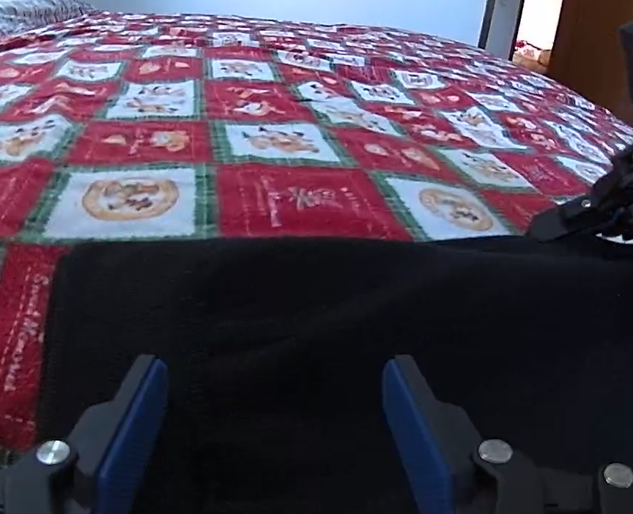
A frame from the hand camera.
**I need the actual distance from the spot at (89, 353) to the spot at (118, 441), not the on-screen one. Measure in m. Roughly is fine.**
Close to 0.06 m.

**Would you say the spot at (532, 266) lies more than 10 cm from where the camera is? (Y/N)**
Y.

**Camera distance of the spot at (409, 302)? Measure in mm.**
Roughly 153 mm.

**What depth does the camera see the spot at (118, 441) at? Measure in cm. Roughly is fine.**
7 cm, roughly.

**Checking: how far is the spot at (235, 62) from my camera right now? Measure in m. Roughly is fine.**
Its depth is about 0.54 m.

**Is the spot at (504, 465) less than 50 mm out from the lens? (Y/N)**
N.

